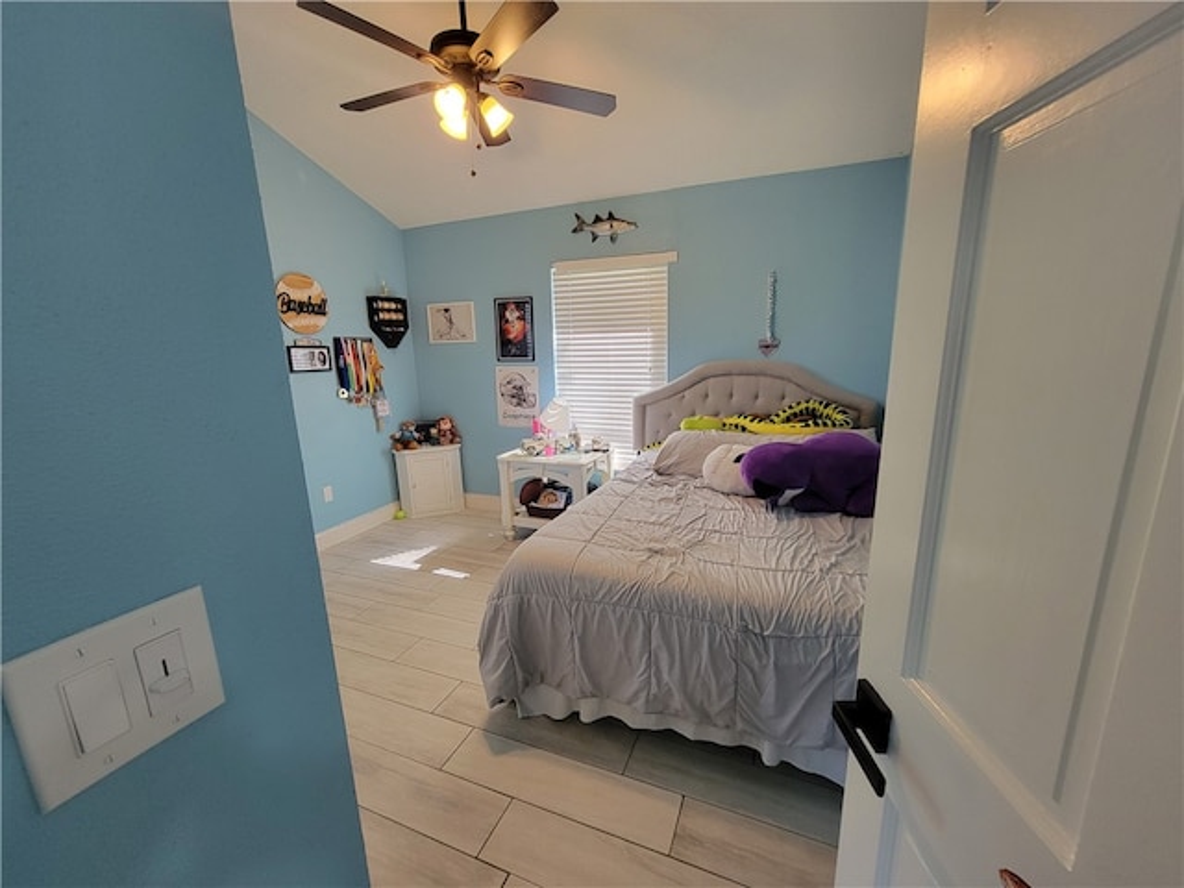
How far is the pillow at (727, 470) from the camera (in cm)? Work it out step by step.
Endpoints: (703, 483), (748, 483)
True size: about 23.9 cm
Size in pixels = 748 - 703 = 45 px
Focal length: about 460 px
Distance = focal length * true size / size in pixels = 460 * 23.9 / 45 = 244.3 cm
